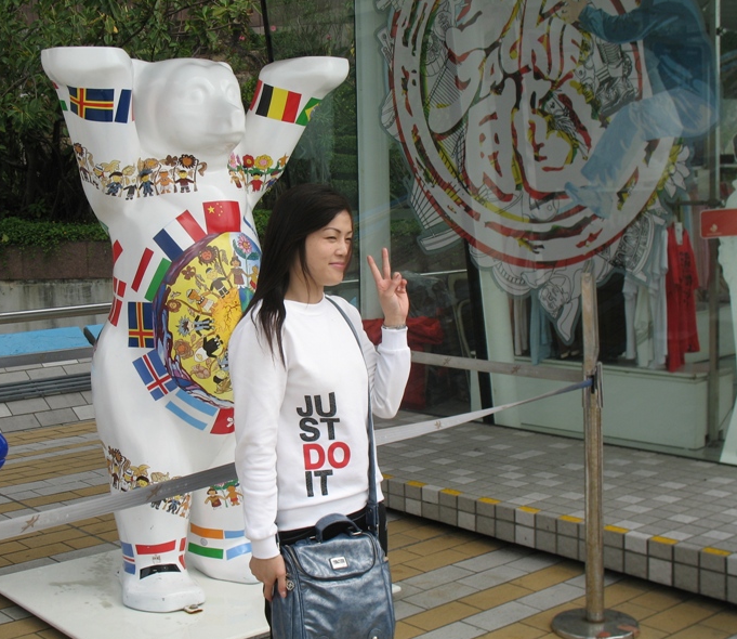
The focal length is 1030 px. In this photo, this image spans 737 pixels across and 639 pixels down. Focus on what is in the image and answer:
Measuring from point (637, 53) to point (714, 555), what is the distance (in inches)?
102

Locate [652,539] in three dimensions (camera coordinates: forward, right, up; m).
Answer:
(3.74, 1.03, -0.80)

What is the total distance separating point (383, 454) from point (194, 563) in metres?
1.74

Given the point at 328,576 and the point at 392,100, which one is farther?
the point at 392,100

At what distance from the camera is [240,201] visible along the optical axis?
3621 mm

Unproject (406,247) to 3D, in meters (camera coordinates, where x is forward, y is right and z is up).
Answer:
(6.20, 0.23, 0.43)

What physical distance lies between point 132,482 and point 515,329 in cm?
299

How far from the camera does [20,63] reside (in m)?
10.8

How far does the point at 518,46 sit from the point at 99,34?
531 centimetres

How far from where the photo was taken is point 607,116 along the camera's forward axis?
206 inches

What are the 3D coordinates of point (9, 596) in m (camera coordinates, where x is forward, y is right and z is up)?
(3.73, -1.30, -1.00)

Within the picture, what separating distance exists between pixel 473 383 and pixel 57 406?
2883 millimetres

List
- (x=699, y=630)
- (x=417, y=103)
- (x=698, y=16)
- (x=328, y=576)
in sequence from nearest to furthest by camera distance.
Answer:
(x=328, y=576)
(x=699, y=630)
(x=698, y=16)
(x=417, y=103)

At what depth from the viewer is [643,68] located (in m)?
5.02

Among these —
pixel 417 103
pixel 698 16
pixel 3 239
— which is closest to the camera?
pixel 698 16

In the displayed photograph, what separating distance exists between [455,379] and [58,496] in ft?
7.76

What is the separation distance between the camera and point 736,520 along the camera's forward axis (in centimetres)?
392

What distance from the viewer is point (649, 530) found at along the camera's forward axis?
3.84 metres

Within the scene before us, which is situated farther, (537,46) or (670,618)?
(537,46)

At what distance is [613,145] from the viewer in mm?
5229

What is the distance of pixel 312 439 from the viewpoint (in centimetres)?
223

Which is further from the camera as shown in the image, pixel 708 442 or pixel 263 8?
pixel 263 8

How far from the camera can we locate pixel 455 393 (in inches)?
244
